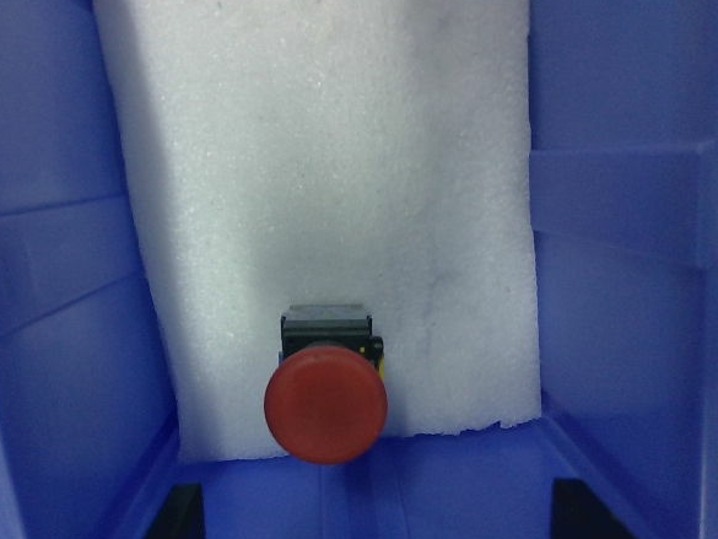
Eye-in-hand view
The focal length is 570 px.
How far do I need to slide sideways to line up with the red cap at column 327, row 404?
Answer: Left: 1.3 centimetres
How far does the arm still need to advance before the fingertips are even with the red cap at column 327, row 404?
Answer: 1.6 centimetres
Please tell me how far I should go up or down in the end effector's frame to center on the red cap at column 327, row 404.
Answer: Up: 2.1 centimetres
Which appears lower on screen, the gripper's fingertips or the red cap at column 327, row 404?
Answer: The gripper's fingertips
